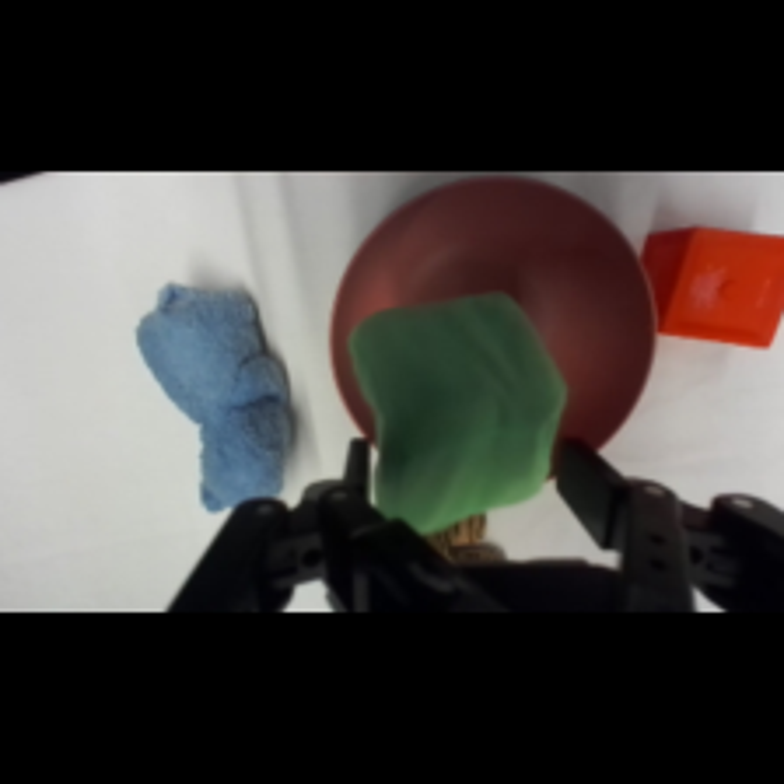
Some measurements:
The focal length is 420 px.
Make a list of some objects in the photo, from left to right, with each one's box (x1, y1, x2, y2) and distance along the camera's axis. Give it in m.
1. blue cloth: [136, 284, 290, 511], 0.269 m
2. red bowl: [332, 178, 654, 448], 0.254 m
3. orange box: [644, 228, 784, 346], 0.218 m

